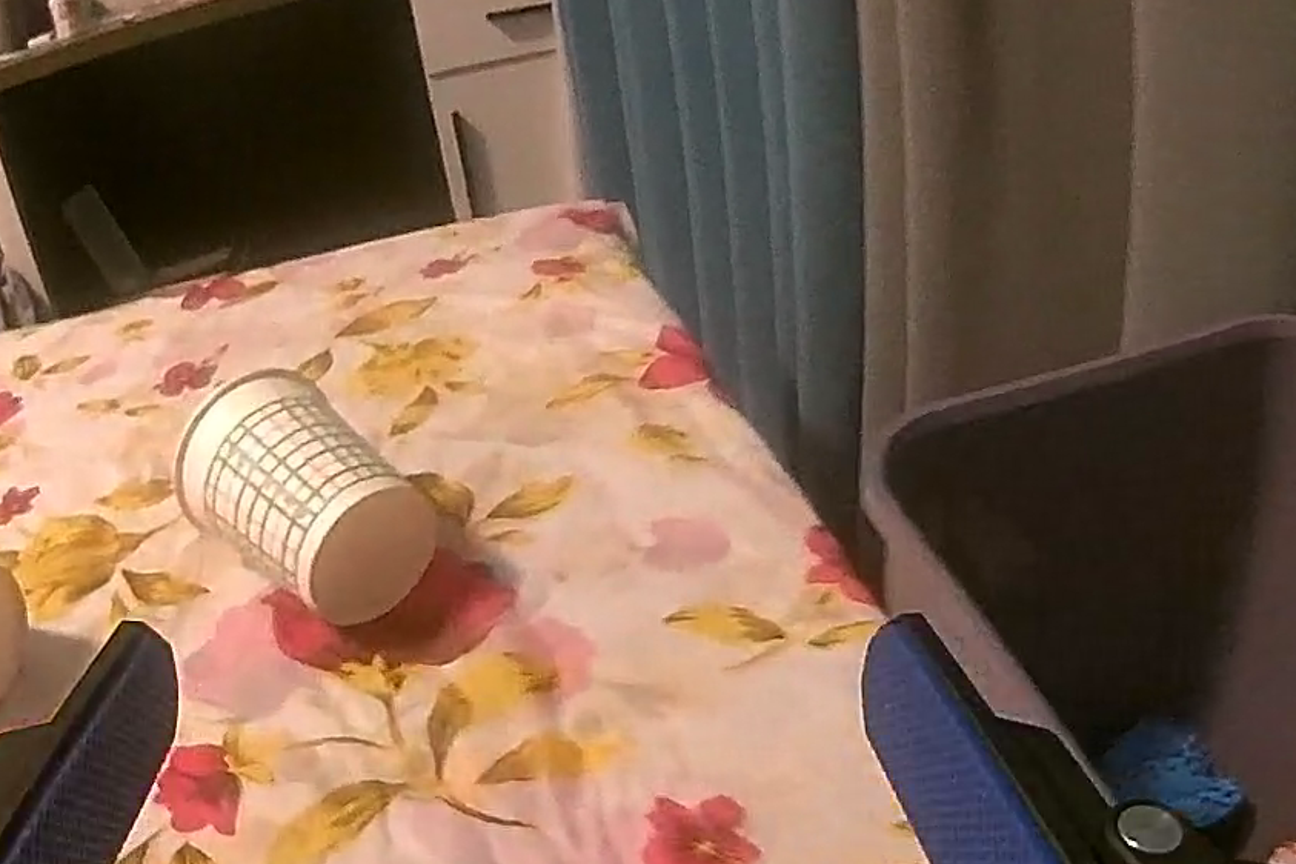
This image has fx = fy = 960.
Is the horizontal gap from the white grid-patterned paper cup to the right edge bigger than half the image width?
yes
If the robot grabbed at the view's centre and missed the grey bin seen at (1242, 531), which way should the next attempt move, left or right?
right
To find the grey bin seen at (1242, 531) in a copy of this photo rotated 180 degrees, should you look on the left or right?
left
